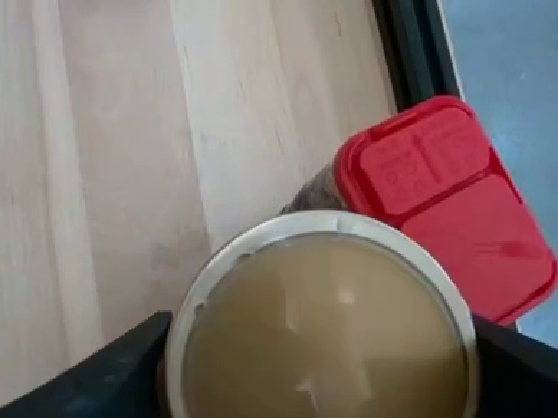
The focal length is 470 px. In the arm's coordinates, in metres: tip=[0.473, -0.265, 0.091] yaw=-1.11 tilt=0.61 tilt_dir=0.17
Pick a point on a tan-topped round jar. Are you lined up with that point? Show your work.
Tan-topped round jar: at (322, 358)
Going straight down, the gripper lands at: (308, 339)
Gap right in the picture ≈ -0.005 m, ignoring height (the point only appears right of the landing spot because of the viewpoint)
Gap up in the picture ≈ -0.004 m
Picture right, in the arm's axes = (cos(yaw), sin(yaw)) = (cos(-1.11), sin(-1.11)) = (0.445, -0.896)
Picture up, in the arm's axes = (-sin(yaw), cos(yaw)) = (0.896, 0.445)
Move = gap right × picture right + gap up × picture up = -0.005 × (0.445, -0.896) + (-0.004) × (0.896, 0.445) = (-0.006, 0.003) m
Goal = tip + move = (0.473, -0.265) + (-0.006, 0.003) = (0.467, -0.262) m
Length of the move = √((-0.006)² + 0.003²) = 0.007 m
Lined up (within 0.02 m)? 0.007 < 0.02, so yes
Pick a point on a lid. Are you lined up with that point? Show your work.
Lid: at (179, 377)
Going straight down, the gripper lands at: (308, 339)
Gap right in the picture ≈ -0.030 m
Gap up in the picture ≈ -0.007 m
Picture right, in the arm's axes = (cos(yaw), sin(yaw)) = (cos(-1.11), sin(-1.11)) = (0.445, -0.896)
Picture up, in the arm's axes = (-sin(yaw), cos(yaw)) = (0.896, 0.445)
Move = gap right × picture right + gap up × picture up = -0.030 × (0.445, -0.896) + (-0.007) × (0.896, 0.445) = (-0.020, 0.024) m
Goal = tip + move = (0.473, -0.265) + (-0.020, 0.024) = (0.453, -0.241) m
Length of the move = √((-0.020)² + 0.024²) = 0.031 m
Lined up (within 0.02 m)? 0.031 ≥ 0.02, so no
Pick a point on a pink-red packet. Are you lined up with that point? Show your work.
Pink-red packet: at (450, 201)
Going straight down, the gripper lands at: (308, 339)
Gap right in the picture ≈ 0.040 m
Gap up in the picture ≈ 0.037 m
Picture right, in the arm's axes = (cos(yaw), sin(yaw)) = (cos(-1.11), sin(-1.11)) = (0.445, -0.896)
Picture up, in the arm's axes = (-sin(yaw), cos(yaw)) = (0.896, 0.445)
Move = gap right × picture right + gap up × picture up = 0.040 × (0.445, -0.896) + 0.037 × (0.896, 0.445) = (0.051, -0.019) m
Goal = tip + move = (0.473, -0.265) + (0.051, -0.019) = (0.524, -0.284) m
Length of the move = √(0.051² + (-0.019)²) = 0.054 m
Lined up (within 0.02 m)? 0.054 ≥ 0.02, so no
